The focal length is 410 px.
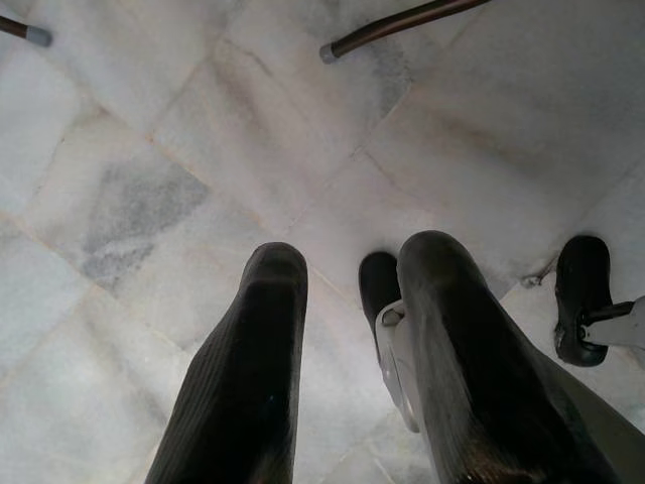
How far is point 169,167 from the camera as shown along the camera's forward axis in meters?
0.66

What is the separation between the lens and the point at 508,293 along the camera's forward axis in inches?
24.88

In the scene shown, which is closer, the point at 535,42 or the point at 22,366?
the point at 535,42

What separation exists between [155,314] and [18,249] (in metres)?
0.26

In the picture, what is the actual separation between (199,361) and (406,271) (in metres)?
0.05

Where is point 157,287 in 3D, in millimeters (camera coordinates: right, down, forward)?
(-275, 76, 669)

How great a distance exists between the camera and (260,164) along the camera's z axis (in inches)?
25.39

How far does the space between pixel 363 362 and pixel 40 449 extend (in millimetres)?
582

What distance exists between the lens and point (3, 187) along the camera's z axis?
0.68m

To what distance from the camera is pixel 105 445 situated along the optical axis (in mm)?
698

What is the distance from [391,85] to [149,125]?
38.6 cm

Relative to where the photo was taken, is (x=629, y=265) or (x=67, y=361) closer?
(x=629, y=265)

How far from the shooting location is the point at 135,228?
665 millimetres

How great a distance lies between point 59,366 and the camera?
694 mm

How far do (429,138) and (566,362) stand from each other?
40.2cm

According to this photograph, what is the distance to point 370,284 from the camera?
0.61m

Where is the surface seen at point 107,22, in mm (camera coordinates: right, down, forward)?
(-348, -347, 647)

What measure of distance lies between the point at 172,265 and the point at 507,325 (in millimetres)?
655

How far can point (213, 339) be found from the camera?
78mm

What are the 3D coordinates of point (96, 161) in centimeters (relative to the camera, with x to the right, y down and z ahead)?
(-37.4, -12.9, 66.3)
